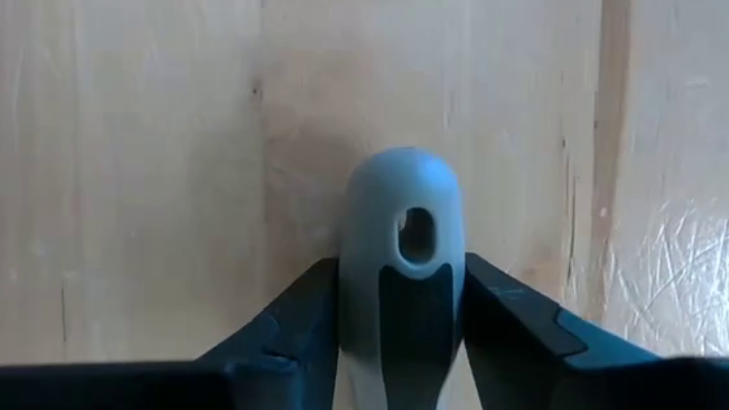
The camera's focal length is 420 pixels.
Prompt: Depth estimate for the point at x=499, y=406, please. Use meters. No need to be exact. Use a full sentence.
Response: The point at x=499, y=406 appears at a camera distance of 0.08 metres.

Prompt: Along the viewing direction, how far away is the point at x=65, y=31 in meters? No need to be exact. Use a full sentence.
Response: From the lens, the point at x=65, y=31 is about 0.09 metres away.

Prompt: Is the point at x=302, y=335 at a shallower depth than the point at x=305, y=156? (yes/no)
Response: yes

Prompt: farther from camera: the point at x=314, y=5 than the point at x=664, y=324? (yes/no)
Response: no

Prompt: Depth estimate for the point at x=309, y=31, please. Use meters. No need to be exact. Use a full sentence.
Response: The camera is separated from the point at x=309, y=31 by 0.10 metres.

